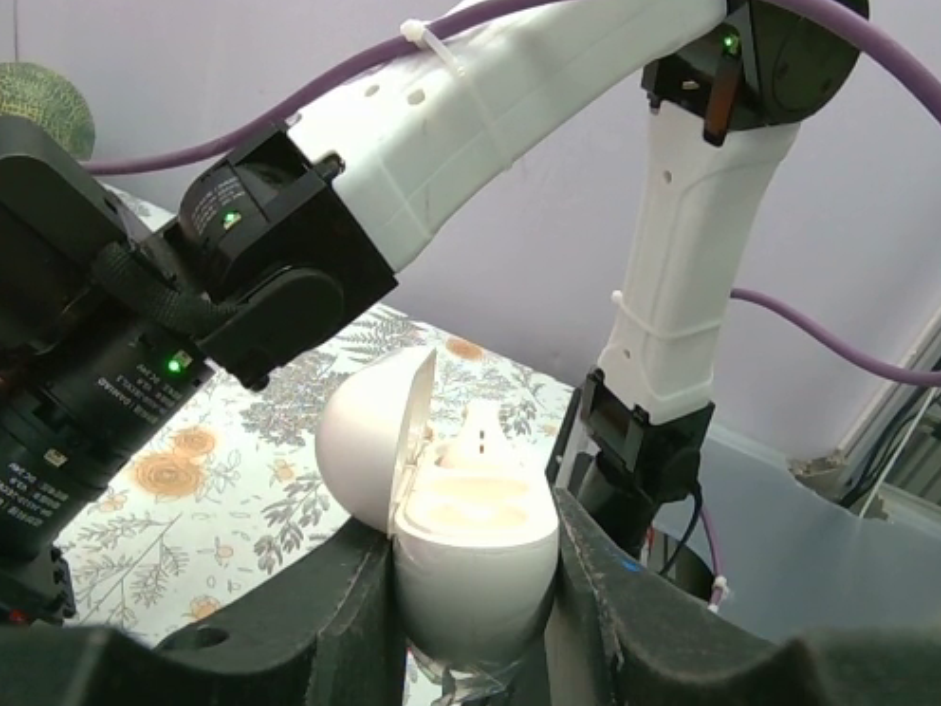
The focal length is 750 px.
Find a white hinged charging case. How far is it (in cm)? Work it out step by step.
Pixel: (467, 513)
Opposite edges: (372, 365), (527, 646)
Size in the image = sqrt((527 - 372)**2 + (646 - 365)**2) = 321 px
Actual size ~ 5.3 cm
Depth = focal length * actual size / size in the image = 750 * 5.3 / 321 = 12.4 cm
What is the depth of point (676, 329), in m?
0.440
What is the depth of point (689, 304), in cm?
43.1
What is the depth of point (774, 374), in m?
0.795
